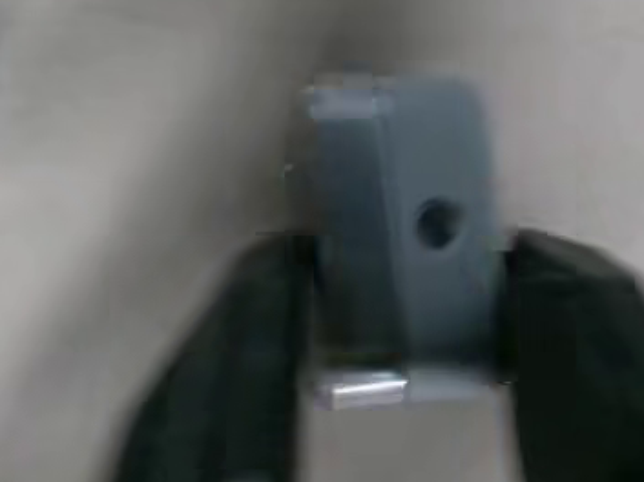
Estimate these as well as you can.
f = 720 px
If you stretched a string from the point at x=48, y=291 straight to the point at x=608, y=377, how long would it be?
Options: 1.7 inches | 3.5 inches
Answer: 3.5 inches
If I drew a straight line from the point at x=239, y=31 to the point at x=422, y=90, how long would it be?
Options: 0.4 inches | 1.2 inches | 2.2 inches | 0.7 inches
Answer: 2.2 inches
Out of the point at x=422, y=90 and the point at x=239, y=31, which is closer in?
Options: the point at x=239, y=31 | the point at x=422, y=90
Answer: the point at x=422, y=90
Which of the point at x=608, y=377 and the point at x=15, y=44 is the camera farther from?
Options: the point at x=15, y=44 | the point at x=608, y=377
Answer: the point at x=15, y=44
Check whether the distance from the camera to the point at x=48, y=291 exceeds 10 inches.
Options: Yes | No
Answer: No
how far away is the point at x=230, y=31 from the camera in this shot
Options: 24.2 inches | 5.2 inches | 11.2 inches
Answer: 5.2 inches
